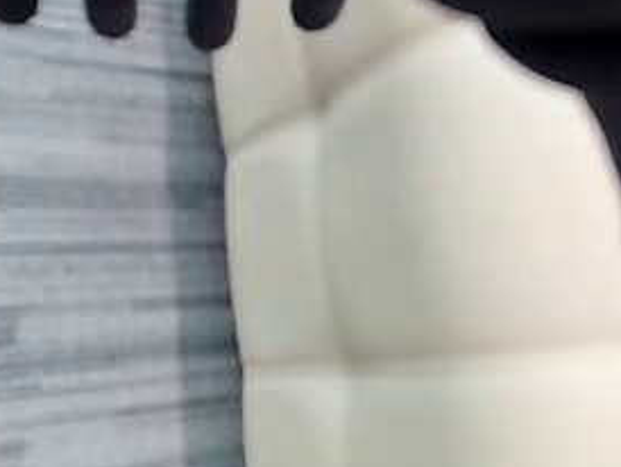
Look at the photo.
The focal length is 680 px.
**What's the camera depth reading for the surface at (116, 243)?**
61.4 centimeters

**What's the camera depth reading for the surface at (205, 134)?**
68.0 centimeters

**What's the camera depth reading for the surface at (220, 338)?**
65.6 centimeters

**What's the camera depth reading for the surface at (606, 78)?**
8.7 centimeters

